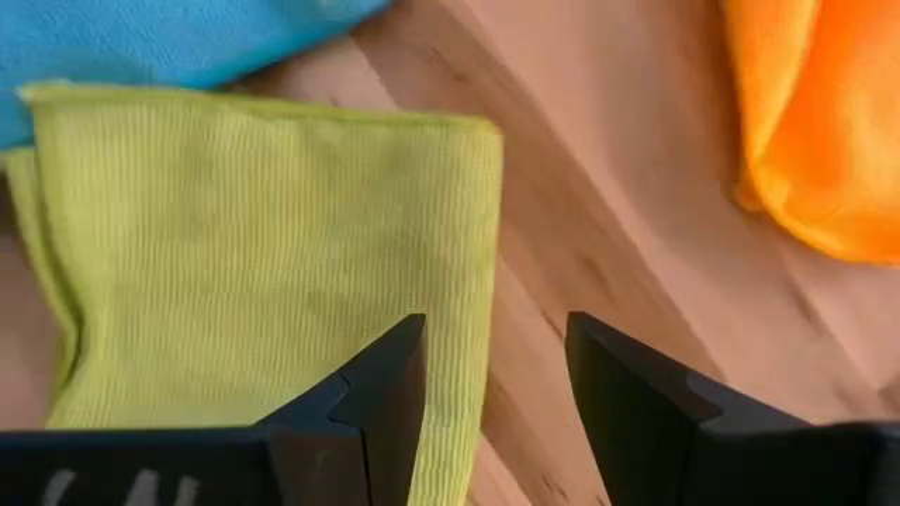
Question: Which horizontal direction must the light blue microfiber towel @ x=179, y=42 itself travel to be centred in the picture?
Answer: right

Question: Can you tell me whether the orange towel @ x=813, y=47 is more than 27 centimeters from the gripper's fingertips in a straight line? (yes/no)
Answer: no

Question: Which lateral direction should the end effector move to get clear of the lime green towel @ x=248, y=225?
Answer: right

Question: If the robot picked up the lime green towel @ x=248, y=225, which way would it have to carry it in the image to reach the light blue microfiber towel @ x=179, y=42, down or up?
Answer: up

